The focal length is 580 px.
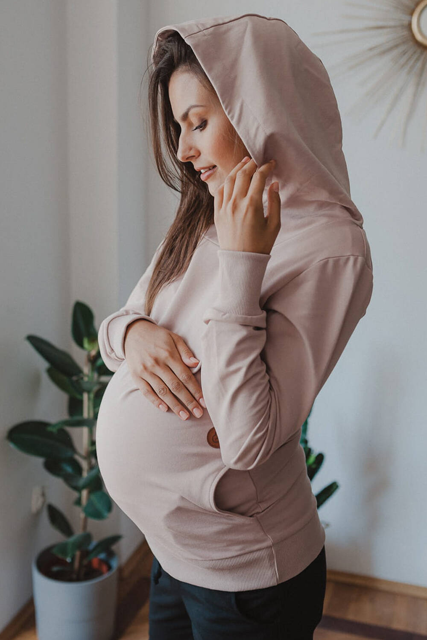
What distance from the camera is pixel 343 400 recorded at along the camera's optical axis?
208 centimetres

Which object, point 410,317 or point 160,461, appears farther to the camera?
point 410,317

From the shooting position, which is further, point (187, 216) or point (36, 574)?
point (36, 574)

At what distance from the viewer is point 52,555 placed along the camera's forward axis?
1.88 metres

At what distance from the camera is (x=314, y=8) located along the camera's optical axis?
6.21ft

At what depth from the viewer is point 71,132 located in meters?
1.93

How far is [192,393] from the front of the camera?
0.85m

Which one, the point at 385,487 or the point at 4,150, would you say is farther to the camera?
the point at 385,487

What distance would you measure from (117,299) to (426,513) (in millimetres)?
1314

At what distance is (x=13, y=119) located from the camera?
64.8 inches

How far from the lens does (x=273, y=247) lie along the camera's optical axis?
0.86m

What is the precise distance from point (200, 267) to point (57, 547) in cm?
113

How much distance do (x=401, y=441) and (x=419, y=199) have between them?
0.84 m

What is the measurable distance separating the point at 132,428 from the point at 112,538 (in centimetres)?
108

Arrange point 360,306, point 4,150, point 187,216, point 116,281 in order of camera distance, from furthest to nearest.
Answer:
point 116,281 > point 4,150 > point 187,216 > point 360,306

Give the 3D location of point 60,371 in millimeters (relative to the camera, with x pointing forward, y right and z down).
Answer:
(1756, -461, 155)

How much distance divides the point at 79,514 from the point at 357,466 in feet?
3.35

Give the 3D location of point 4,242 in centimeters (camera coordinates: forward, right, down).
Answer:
(165, -59, -22)

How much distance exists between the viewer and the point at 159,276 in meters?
1.05

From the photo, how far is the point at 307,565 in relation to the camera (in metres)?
0.93

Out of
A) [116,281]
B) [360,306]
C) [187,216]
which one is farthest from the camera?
[116,281]

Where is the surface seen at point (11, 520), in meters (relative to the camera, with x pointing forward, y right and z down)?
(1.77, -0.61, 0.61)

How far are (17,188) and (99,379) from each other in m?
0.64
